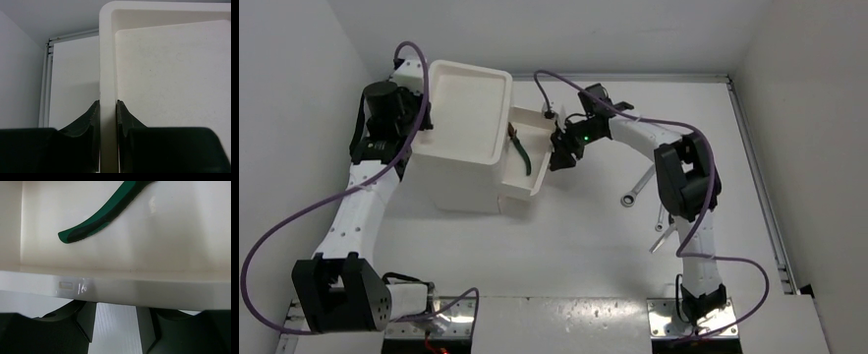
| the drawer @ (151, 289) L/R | right |
